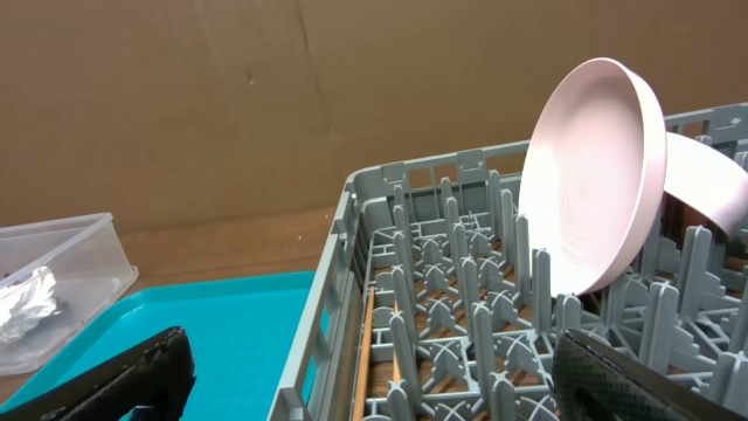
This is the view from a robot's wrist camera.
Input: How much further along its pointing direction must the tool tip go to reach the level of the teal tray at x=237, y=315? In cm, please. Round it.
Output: 21cm
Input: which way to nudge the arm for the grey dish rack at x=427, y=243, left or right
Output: Right
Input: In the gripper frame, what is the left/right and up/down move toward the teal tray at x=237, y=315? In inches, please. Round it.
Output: Left 5in and down 7in
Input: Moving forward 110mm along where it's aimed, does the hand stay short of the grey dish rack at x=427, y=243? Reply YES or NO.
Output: YES
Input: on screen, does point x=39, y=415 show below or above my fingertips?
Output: Below
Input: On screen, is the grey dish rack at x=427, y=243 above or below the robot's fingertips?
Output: Above
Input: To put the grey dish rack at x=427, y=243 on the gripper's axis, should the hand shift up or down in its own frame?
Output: Down
